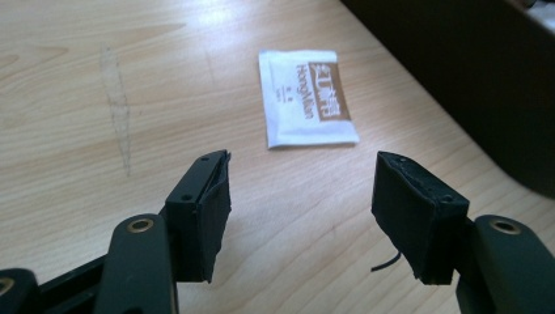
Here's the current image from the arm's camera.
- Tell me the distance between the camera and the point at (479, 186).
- 0.152 m
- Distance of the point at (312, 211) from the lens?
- 0.137 m
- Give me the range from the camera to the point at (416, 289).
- 0.124 m
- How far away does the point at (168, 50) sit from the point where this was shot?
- 0.178 m
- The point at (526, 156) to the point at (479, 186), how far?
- 0.026 m
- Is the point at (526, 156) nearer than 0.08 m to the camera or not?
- no
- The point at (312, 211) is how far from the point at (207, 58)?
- 0.114 m
